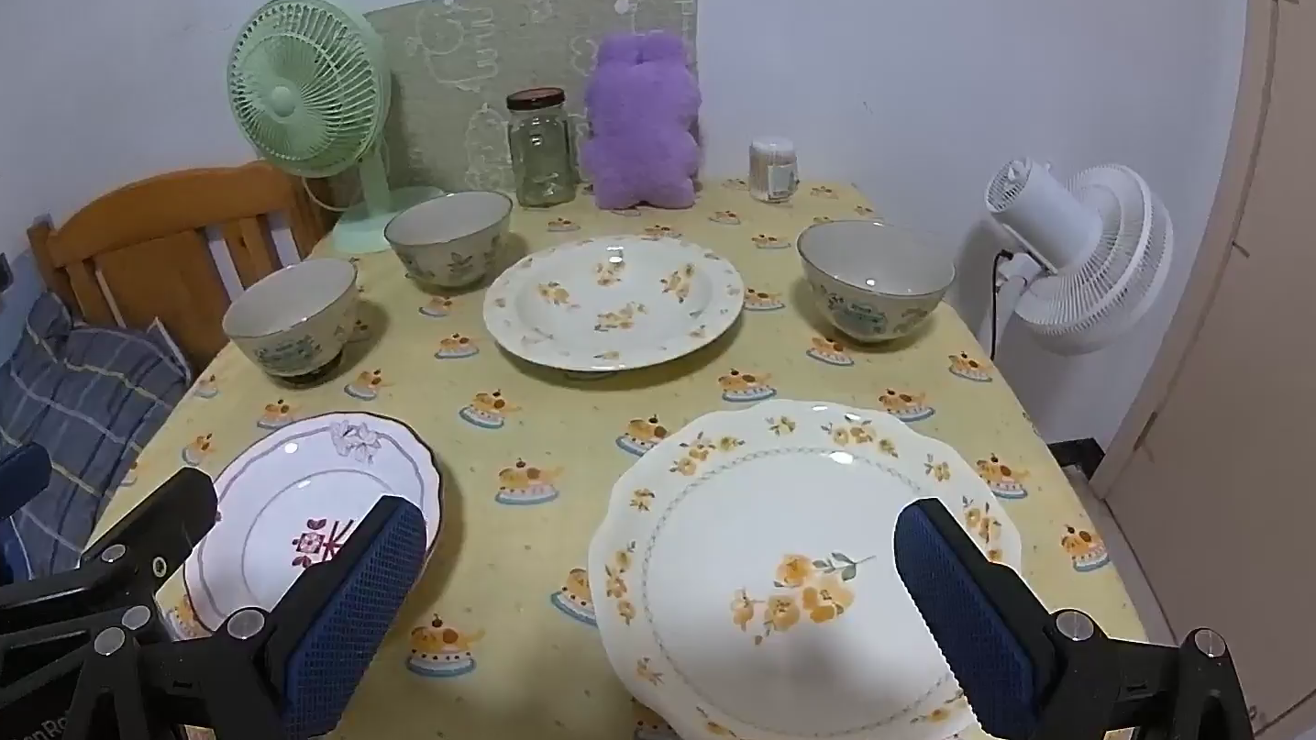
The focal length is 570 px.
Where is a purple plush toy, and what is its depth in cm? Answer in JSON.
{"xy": [640, 153], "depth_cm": 61.7}
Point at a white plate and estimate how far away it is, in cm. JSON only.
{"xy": [757, 612], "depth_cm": 24.7}
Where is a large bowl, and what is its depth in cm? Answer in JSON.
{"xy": [848, 261], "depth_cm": 45.4}
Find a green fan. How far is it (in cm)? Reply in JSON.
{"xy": [308, 82], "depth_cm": 44.3}
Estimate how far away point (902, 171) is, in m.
0.74
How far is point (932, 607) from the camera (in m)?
0.09
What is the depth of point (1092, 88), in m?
0.64
